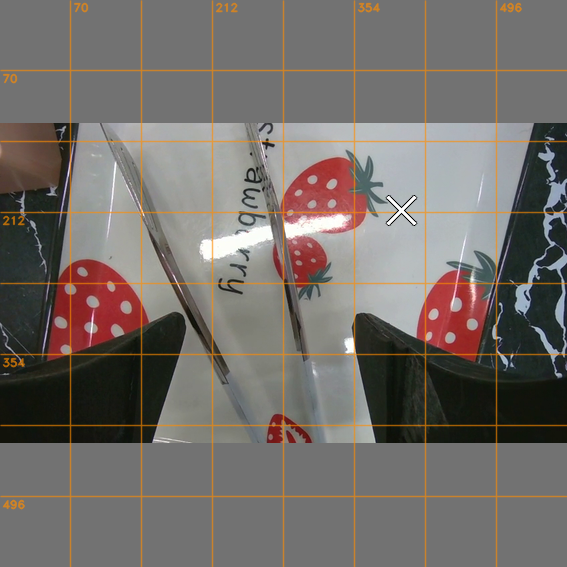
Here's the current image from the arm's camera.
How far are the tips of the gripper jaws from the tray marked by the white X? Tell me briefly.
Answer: 11.1 cm, roughly.
